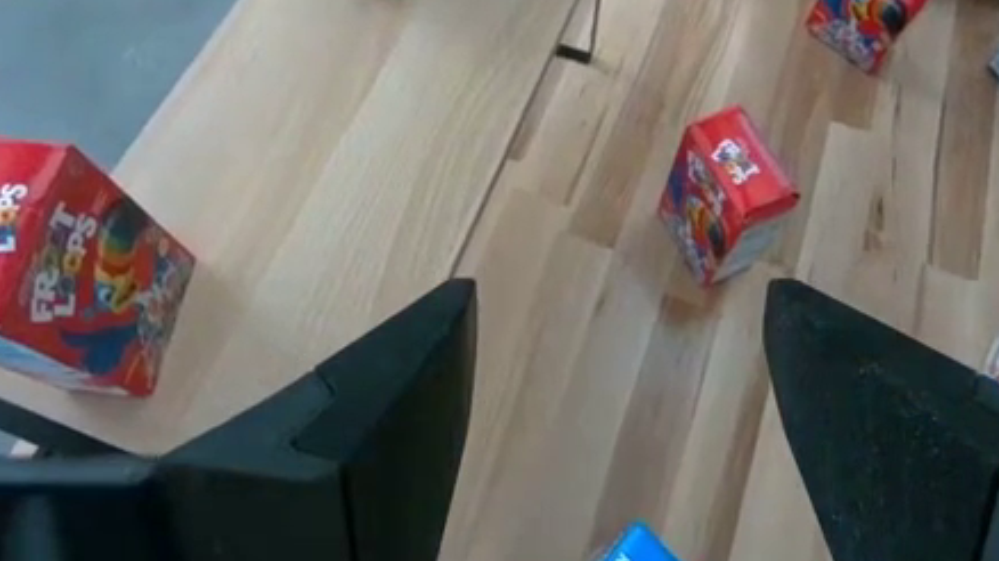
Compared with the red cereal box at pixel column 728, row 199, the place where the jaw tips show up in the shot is lower.
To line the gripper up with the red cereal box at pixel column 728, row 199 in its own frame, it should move 88 millimeters right and 104 millimeters down.
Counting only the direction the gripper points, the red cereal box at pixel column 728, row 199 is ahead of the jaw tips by 321 millimeters.
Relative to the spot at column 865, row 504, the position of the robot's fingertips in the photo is higher.
